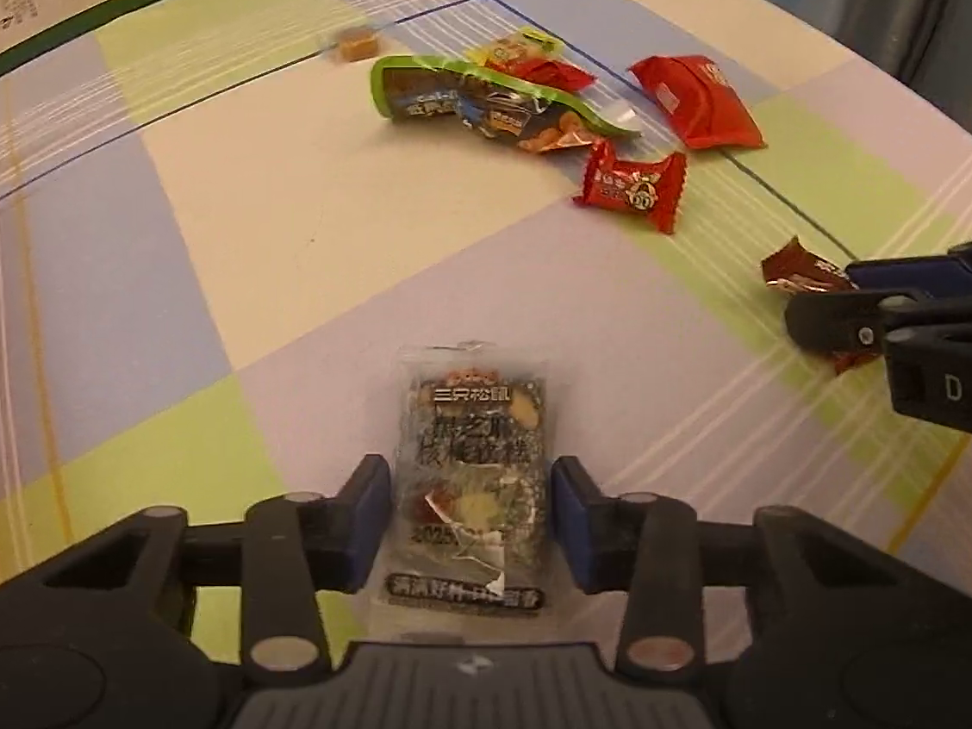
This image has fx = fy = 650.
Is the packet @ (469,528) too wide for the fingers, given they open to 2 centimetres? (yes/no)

Yes

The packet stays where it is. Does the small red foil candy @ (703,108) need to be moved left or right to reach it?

Left

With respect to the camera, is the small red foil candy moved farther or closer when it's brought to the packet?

Closer

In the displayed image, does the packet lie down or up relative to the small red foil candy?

Down

